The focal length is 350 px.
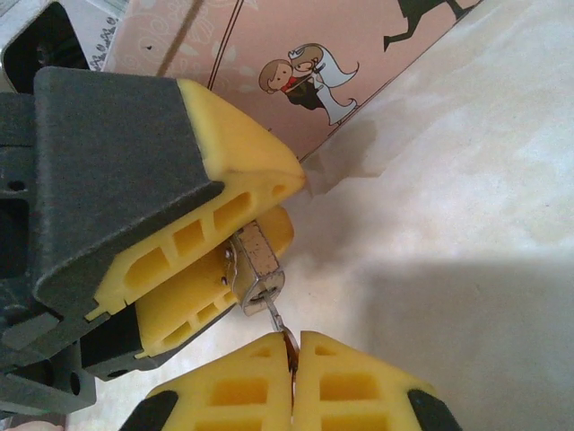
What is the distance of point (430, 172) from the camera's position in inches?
4.12

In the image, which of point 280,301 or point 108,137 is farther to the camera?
point 280,301

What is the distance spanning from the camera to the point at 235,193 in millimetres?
82

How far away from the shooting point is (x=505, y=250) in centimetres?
8.2

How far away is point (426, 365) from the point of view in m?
0.09

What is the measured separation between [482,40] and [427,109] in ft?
0.08

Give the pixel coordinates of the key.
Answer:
[285, 331]

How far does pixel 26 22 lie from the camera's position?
0.12 m

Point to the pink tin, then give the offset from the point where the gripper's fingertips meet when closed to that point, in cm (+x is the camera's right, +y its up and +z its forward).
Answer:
(296, 63), offset (0.2, 8.8, 2.6)

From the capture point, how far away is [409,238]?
0.341 ft

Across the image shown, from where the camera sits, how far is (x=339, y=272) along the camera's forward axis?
0.12m

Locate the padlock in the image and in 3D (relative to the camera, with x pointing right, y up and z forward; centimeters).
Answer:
(256, 270), at (-0.8, -1.3, 8.9)

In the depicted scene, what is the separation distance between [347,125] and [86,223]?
0.11 m

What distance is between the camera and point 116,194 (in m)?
0.07

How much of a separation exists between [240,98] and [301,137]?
0.03 metres

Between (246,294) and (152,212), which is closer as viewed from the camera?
(152,212)

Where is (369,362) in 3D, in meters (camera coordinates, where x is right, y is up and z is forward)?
(0.017, -0.030, 0.074)

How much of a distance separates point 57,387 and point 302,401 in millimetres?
65

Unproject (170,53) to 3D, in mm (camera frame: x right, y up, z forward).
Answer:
(-36, 52, 109)
